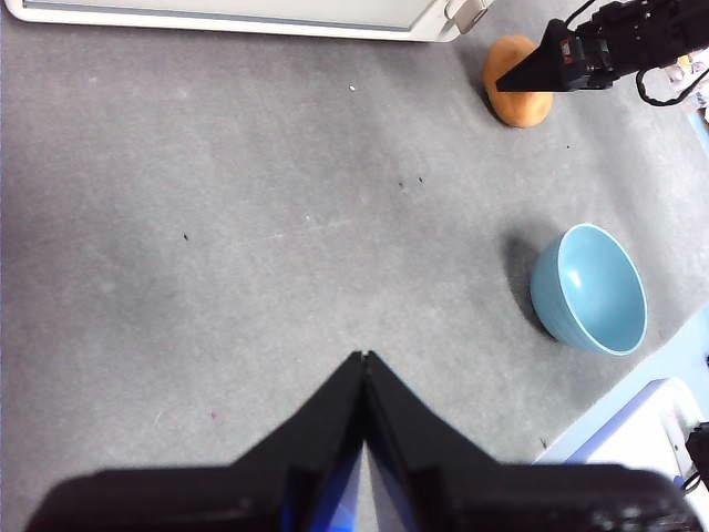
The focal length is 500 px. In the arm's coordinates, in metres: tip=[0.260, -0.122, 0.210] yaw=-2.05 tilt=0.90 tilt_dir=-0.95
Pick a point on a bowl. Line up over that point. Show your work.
Bowl: pixel (587, 290)
Spot straight below the gripper: (190, 448)
Offset right in the image ≈ 0.364 m
Offset up in the image ≈ 0.158 m
Image right, in the arm's axes = (cos(yaw), sin(yaw)) = (cos(-2.05), sin(-2.05)) = (-0.461, -0.887)
Image up, in the arm's axes = (-sin(yaw), cos(yaw)) = (0.887, -0.461)
Move = offset right × image right + offset up × image up = 0.364 × (-0.461, -0.887) + 0.158 × (0.887, -0.461) = (-0.028, -0.396) m
Goal = tip + move = (0.260, -0.122) + (-0.028, -0.396) = (0.232, -0.518) m
Length of the move = √((-0.028)² + (-0.396)²) = 0.397 m
Lined up before moving (within 0.02 m)? 0.397 ≥ 0.02, so no
